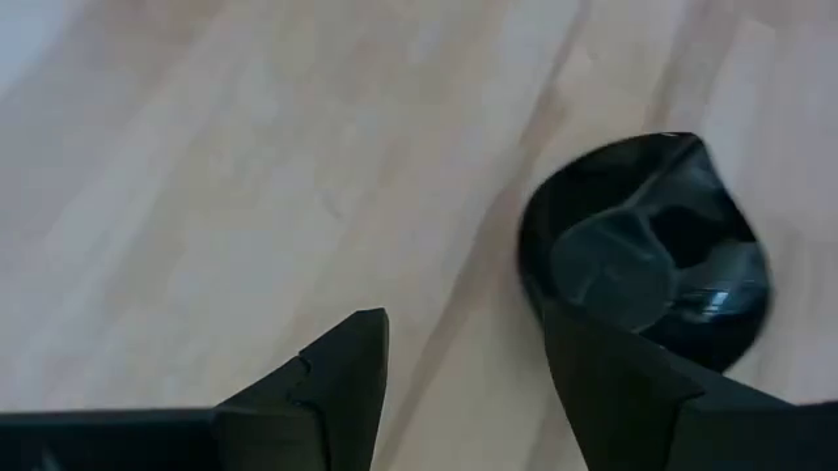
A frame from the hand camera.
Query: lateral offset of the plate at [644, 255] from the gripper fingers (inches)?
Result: 2.6 inches right.
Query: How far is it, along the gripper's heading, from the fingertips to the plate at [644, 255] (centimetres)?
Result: 3.7 centimetres.
